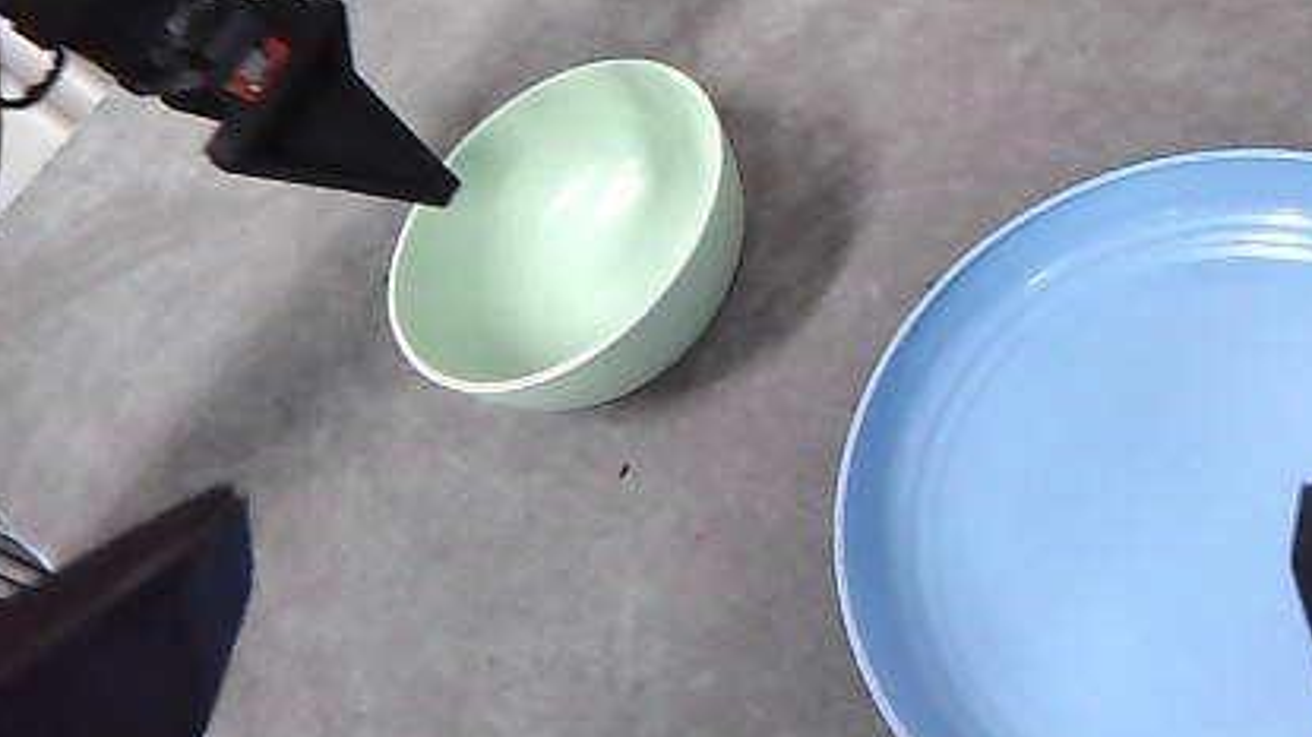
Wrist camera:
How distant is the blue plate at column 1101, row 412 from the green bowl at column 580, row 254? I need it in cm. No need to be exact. 23 cm.
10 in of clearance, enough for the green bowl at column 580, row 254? Yep.
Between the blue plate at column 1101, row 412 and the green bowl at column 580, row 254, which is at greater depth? The green bowl.
